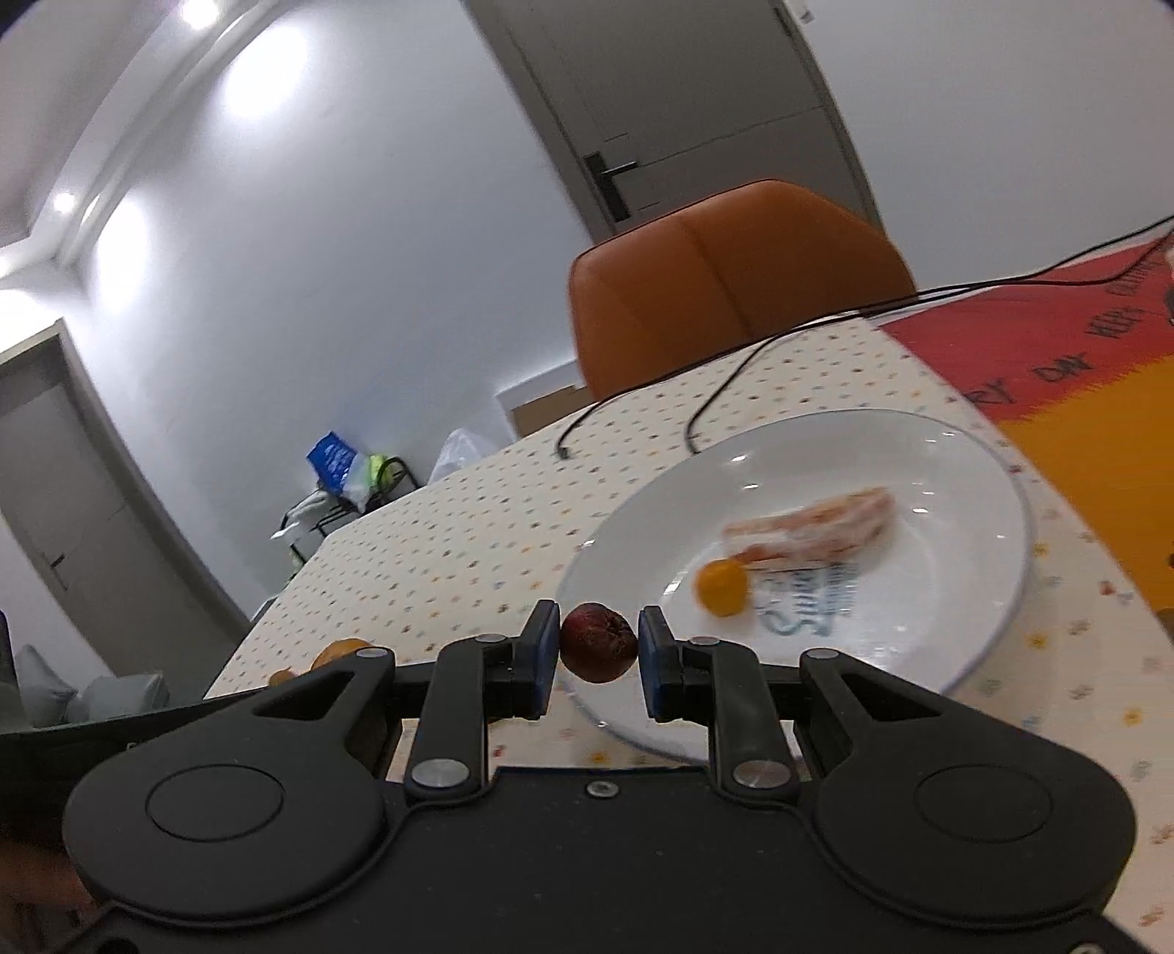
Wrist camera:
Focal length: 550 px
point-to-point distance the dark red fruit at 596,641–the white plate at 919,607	15 cm
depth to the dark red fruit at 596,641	12 cm
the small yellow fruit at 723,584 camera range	24 cm
